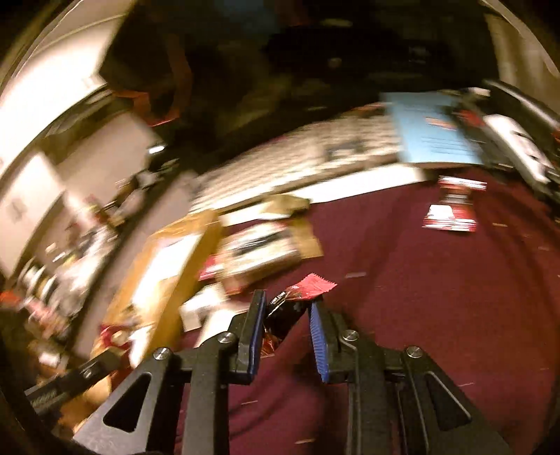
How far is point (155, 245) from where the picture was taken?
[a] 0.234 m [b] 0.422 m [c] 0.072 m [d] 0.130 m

[b]

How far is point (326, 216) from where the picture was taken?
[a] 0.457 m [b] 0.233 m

[b]

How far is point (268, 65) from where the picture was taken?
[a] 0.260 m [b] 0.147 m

[a]

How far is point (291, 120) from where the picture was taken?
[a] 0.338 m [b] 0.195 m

[a]

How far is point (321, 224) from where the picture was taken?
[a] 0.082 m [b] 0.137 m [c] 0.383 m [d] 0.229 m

[d]

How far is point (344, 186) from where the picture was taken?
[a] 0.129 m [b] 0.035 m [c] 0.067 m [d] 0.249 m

[d]

